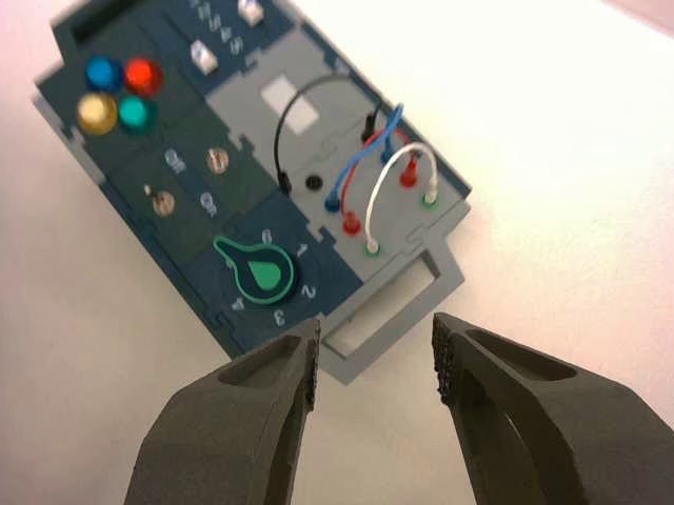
Query: Let me know whether the open dark socket at pixel (314, 182) is farther from the camera than 0.17 m. Answer yes or no.
Result: yes
Query: Estimate the camera's range to the spot at pixel (53, 366). Report lengths in m. Digits only.
Result: 0.427
Query: From this vantage point, how far off is the spot at pixel (398, 378)? Report lengths in m. Digits only.
Result: 0.397
Query: So how far away from us is the spot at pixel (478, 116) in this picture? Report lengths in m. Digits only.
Result: 0.431
Query: Checking: how far is the spot at pixel (653, 209) from my camera right now? Report lengths in m. Digits only.
Result: 0.405
Query: Tell me the distance from the viewpoint to the spot at pixel (560, 321). Report lengths in m. Digits only.
Result: 0.396
